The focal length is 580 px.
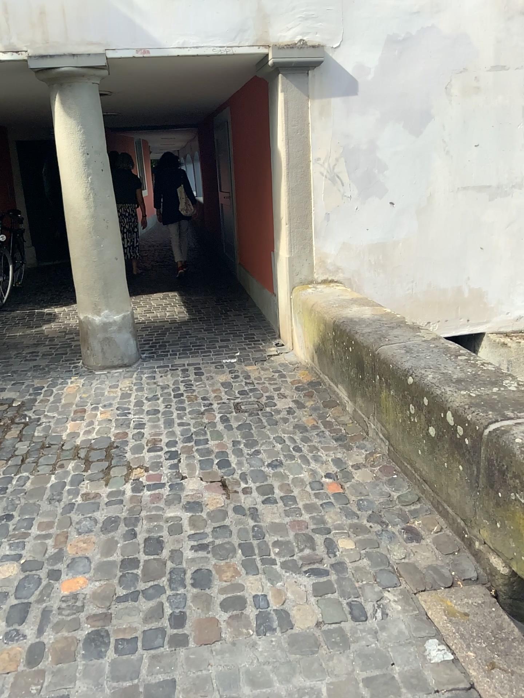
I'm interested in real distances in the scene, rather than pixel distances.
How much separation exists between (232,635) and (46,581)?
0.78m

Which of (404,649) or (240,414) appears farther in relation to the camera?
(240,414)

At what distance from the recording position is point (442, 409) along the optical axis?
7.99 feet

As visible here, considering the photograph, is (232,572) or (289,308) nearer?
(232,572)

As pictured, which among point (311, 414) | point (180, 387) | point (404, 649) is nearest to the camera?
point (404, 649)

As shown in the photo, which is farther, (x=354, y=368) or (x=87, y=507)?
(x=354, y=368)

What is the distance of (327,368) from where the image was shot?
3908mm

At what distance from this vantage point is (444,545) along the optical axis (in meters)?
2.40

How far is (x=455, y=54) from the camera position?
4.39 m

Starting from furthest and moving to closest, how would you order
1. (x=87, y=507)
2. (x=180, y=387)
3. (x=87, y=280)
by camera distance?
1. (x=87, y=280)
2. (x=180, y=387)
3. (x=87, y=507)

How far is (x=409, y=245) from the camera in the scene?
4.73 meters

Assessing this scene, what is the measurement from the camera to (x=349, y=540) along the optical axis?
2.45 m

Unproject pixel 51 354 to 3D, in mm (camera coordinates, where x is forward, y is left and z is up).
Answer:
(4879, 1755, -110)

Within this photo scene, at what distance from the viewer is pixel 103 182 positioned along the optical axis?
4.25 m

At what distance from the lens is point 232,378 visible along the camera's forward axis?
14.0 ft

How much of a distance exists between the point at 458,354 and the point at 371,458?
2.37 ft

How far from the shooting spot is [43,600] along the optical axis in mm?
2143

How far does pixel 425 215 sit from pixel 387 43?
4.30ft

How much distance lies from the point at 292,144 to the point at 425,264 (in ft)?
4.82

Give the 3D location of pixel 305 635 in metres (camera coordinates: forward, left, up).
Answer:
(1.97, -0.15, -1.00)

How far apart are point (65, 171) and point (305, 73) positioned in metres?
1.89

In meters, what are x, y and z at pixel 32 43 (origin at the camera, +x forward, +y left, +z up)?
(3.86, 1.51, 1.98)

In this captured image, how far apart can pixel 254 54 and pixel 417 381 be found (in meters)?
2.87
